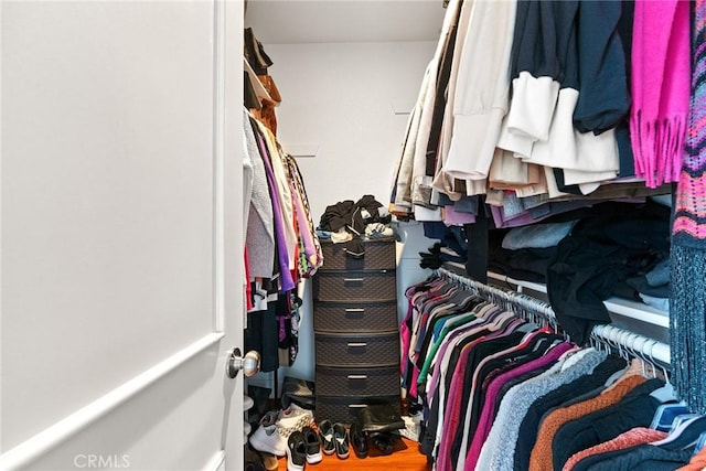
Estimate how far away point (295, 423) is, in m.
2.07
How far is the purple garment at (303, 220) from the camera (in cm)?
161.4
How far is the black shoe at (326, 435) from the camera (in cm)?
197.2
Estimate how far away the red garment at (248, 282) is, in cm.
108.3
